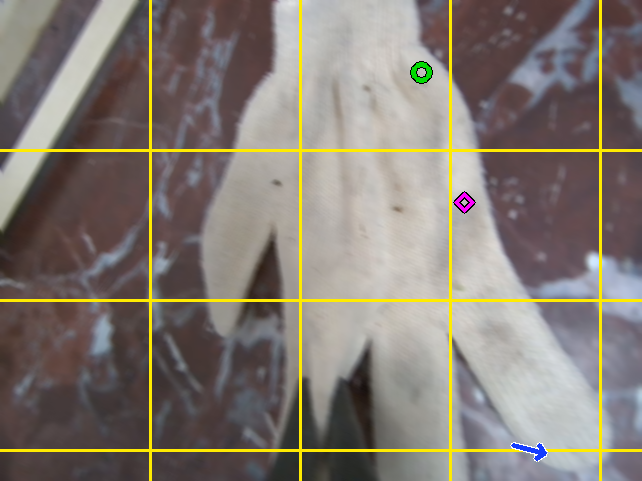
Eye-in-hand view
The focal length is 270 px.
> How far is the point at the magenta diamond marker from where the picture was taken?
10.2 cm.
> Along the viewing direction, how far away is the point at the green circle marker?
11.4 cm.
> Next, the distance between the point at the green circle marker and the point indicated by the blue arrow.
13.8 cm.
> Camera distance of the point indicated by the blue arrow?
8.7 cm.
